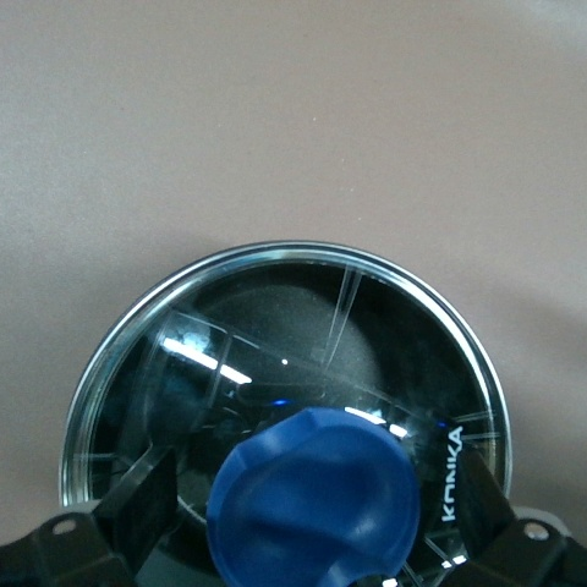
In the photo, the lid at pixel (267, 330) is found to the left of the gripper.
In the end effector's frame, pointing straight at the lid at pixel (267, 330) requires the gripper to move up.
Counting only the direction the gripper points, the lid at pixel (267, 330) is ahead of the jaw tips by 7.3 centimeters.
